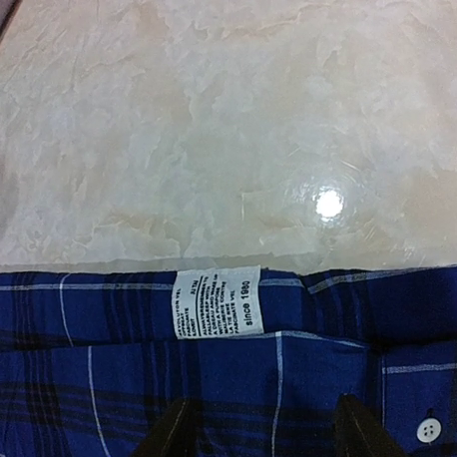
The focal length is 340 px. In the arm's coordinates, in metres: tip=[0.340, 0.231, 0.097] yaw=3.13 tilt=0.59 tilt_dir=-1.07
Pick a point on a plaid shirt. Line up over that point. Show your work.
Plaid shirt: pixel (76, 361)
Going straight down, the gripper lands at: (304, 359)
Gap right in the image ≈ -0.150 m
Gap up in the image ≈ -0.020 m
Image right, in the arm's axes = (cos(yaw), sin(yaw)) = (cos(3.13), sin(3.13)) = (-1.000, 0.012)
Image up, in the arm's axes = (-sin(yaw), cos(yaw)) = (-0.012, -1.000)
Move = gap right · image right + gap up · image up = -0.150 · (-1.000, 0.012) + (-0.020) · (-0.012, -1.000) = (0.150, 0.018) m
New position = tip + move = (0.340, 0.231) + (0.150, 0.018) = (0.490, 0.249) m
Distance to move = √(0.150² + 0.018²) = 0.151 m
Already lined up (within 0.02 m)? 0.151 ≥ 0.02, so no
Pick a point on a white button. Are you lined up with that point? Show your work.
White button: pixel (429, 431)
Going straight down, the gripper lands at: (304, 359)
Gap right in the image ≈ 0.061 m
Gap up in the image ≈ -0.036 m
Image right, in the arm's axes = (cos(yaw), sin(yaw)) = (cos(3.13), sin(3.13)) = (-1.000, 0.012)
Image up, in the arm's axes = (-sin(yaw), cos(yaw)) = (-0.012, -1.000)
Move = gap right · image right + gap up · image up = 0.061 · (-1.000, 0.012) + (-0.036) · (-0.012, -1.000) = (-0.061, 0.037) m
New position = tip + move = (0.340, 0.231) + (-0.061, 0.037) = (0.279, 0.268) m
Distance to move = √((-0.061)² + 0.037²) = 0.071 m
Lined up (within 0.02 m)? 0.071 ≥ 0.02, so no
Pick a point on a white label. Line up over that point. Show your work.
White label: pixel (216, 301)
Going straight down, the gripper lands at: (304, 359)
Gap right in the image ≈ -0.045 m
Gap up in the image ≈ 0.026 m
Image right, in the arm's axes = (cos(yaw), sin(yaw)) = (cos(3.13), sin(3.13)) = (-1.000, 0.012)
Image up, in the arm's axes = (-sin(yaw), cos(yaw)) = (-0.012, -1.000)
Move = gap right · image right + gap up · image up = -0.045 · (-1.000, 0.012) + 0.026 · (-0.012, -1.000) = (0.045, -0.027) m
New position = tip + move = (0.340, 0.231) + (0.045, -0.027) = (0.385, 0.204) m
Distance to move = √(0.045² + (-0.027)²) = 0.052 m
Already lined up (within 0.02 m)? 0.052 ≥ 0.02, so no
